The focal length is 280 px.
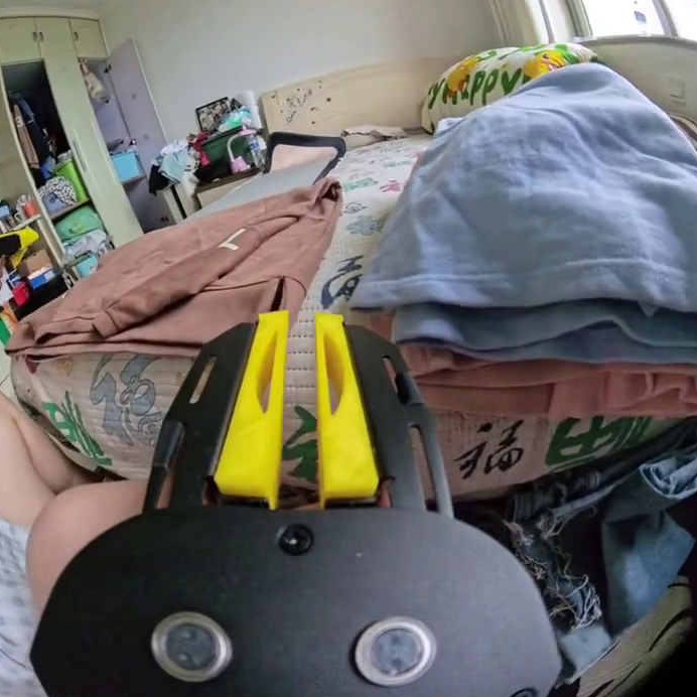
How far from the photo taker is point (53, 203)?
1.269 m

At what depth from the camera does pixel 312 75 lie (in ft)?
5.455

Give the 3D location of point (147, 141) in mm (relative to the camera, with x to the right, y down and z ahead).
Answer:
(-1992, -2110, 1928)

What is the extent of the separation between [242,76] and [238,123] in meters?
0.631

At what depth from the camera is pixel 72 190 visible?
4.562 feet

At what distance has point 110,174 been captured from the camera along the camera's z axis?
5.595 feet

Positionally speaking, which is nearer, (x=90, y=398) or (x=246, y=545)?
(x=246, y=545)

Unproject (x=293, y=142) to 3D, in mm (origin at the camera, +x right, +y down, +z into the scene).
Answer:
(-310, -1310, 1500)

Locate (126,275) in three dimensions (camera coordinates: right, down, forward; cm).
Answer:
(-35.5, -11.3, 35.7)

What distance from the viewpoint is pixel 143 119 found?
1.762 meters

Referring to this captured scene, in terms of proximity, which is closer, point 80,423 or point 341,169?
point 80,423

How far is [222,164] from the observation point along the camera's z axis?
1.793 metres

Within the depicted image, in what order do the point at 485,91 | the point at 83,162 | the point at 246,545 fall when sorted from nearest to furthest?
the point at 246,545
the point at 485,91
the point at 83,162

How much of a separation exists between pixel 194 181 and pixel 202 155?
23.7cm

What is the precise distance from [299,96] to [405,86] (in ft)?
2.881

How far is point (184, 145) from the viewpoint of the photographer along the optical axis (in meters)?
1.714

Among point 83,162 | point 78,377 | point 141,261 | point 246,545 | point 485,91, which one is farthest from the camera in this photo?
point 83,162

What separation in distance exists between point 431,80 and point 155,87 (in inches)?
101.83

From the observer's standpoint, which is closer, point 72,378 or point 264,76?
point 72,378

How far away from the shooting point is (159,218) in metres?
2.533

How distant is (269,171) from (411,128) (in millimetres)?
1229

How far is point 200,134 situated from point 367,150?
5.106 ft

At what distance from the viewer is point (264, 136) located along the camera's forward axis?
6.313ft
